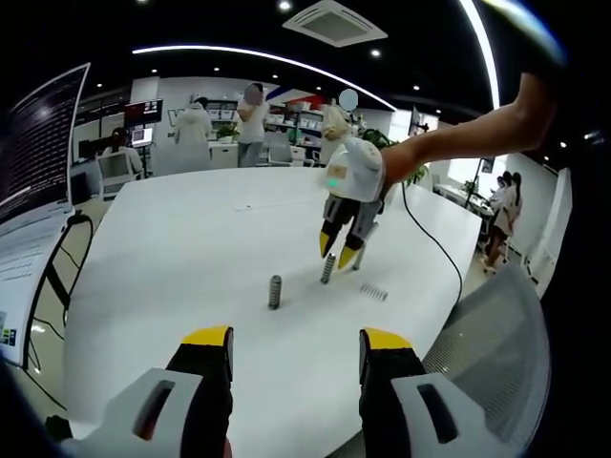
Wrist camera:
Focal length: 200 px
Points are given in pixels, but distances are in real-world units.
As the crow flies, point (x=430, y=297) to point (x=269, y=148) is 2.391 m.
As the crow flies, point (x=376, y=322) to point (x=220, y=107) is 6.125 m.
As the crow flies, point (x=200, y=181) to point (x=240, y=372) is 0.835 m.
Behind point (x=269, y=148), at a greater camera distance, sits point (x=220, y=107), by 2.173 m.
Of point (x=370, y=218) and point (x=240, y=372), the one in front from the camera's view is point (x=240, y=372).
The estimated depth of point (x=200, y=181) from the camera is 0.809 m.
